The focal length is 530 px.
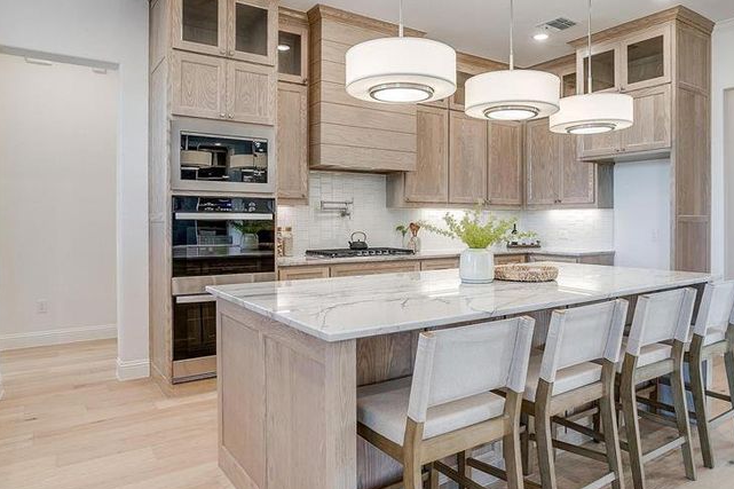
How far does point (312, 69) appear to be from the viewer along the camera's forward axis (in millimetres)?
4562

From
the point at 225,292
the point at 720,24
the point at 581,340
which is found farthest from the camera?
the point at 720,24

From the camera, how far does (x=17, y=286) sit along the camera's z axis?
5.20 meters

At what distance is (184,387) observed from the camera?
384 centimetres

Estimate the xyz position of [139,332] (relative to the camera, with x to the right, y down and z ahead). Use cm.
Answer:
(-172, 67, 421)

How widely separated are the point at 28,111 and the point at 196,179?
102 inches

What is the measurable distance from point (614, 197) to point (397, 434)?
15.1 ft

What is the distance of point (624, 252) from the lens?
5.31 m

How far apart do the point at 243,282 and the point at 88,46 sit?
79.8 inches

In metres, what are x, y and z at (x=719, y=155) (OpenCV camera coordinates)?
(3.16, -0.80, 4.53)

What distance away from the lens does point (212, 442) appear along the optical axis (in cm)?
302

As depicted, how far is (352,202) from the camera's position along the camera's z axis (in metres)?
5.20

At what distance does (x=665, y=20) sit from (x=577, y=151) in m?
1.37

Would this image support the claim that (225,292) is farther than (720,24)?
No

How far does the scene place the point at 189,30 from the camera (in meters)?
3.71

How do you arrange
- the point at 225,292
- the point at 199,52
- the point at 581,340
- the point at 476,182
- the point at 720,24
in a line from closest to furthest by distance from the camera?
the point at 581,340 → the point at 225,292 → the point at 199,52 → the point at 720,24 → the point at 476,182

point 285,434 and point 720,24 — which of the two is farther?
point 720,24

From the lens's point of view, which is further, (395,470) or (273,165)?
(273,165)

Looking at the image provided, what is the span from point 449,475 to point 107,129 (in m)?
5.00

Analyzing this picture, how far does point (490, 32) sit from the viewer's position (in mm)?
4831

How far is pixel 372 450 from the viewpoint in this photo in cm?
213

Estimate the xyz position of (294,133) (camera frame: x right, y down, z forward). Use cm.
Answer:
(-60, -94, 451)

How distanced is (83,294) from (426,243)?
350 centimetres
